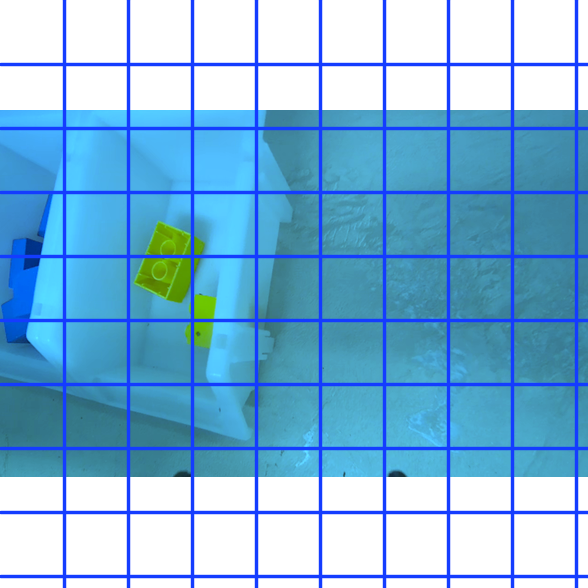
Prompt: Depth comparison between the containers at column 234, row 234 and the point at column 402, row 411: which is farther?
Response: The point at column 402, row 411 is further.

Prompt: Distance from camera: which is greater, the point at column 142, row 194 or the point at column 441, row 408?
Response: I think the point at column 142, row 194.

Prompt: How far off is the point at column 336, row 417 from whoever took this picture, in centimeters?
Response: Approximately 20.7 centimetres.

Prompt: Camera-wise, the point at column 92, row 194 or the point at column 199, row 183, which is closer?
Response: The point at column 92, row 194 is in front.

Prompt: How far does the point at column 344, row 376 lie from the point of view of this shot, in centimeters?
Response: The point at column 344, row 376 sits about 21.0 centimetres away.

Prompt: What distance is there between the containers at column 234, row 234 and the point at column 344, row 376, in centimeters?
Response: Approximately 11.4 centimetres.

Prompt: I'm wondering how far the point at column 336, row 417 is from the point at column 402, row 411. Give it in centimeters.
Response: roughly 4.2 centimetres

